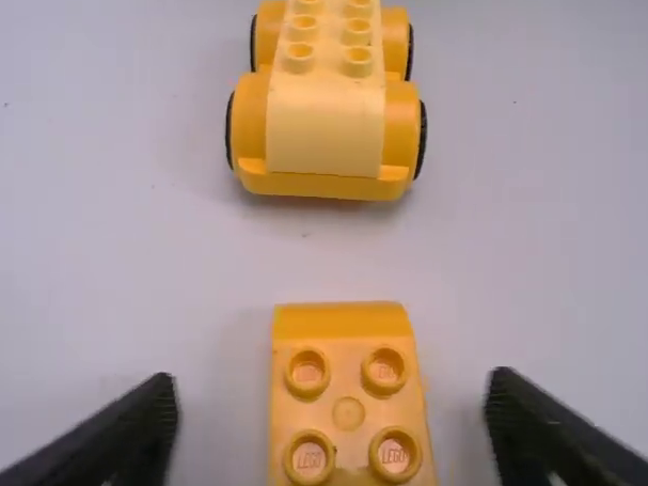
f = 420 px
(1) Depth of the spot at pixel (151, 265) from the viewer? Give it in cm. Answer in a sentence.
Solution: That's 12.6cm.
(2) Is the spot at pixel (81, 213) located more distant from the camera compared to the spot at pixel (205, 454)?
Solution: Yes
(3) Which one's further back, the spot at pixel (607, 160) or the spot at pixel (484, 401)? Answer in a sentence.
Solution: It would be the spot at pixel (607, 160).
